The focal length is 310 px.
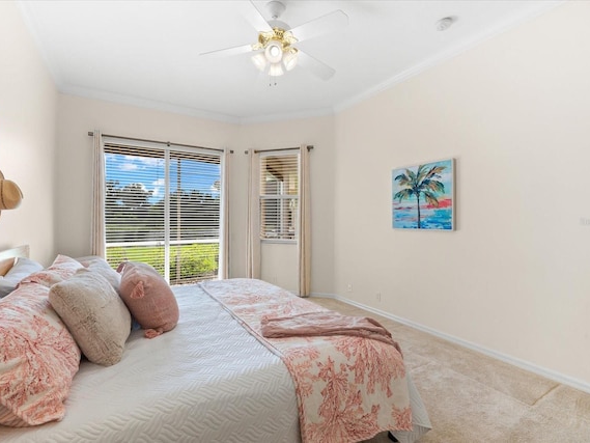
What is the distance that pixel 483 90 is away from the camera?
290cm

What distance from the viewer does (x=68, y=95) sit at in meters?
3.85

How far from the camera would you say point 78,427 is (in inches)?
37.9

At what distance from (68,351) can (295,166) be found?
408cm

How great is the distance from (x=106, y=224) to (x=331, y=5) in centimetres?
369

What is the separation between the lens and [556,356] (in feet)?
7.97

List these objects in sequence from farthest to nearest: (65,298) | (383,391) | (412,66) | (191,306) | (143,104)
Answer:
(143,104)
(412,66)
(191,306)
(383,391)
(65,298)

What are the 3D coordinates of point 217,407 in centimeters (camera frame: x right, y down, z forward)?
(-29, 70, 117)

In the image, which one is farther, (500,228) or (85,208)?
(85,208)

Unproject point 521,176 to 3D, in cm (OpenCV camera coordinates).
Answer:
(188, -37, 264)

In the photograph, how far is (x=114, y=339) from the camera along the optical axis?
1390 millimetres

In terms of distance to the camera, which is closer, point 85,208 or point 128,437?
point 128,437

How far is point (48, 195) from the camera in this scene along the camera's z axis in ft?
11.1

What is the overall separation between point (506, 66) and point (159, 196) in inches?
168

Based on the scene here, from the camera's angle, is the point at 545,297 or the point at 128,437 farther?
the point at 545,297

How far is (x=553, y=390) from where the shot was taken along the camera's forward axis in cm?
228

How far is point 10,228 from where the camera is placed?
2148 millimetres

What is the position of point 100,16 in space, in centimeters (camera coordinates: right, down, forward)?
(-164, -172, 257)

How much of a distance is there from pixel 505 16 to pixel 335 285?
3633 millimetres

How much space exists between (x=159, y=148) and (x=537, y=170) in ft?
14.3

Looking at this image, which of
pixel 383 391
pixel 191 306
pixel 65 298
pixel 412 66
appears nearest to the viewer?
pixel 65 298

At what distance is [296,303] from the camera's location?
90.3 inches

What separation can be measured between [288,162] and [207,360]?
392cm
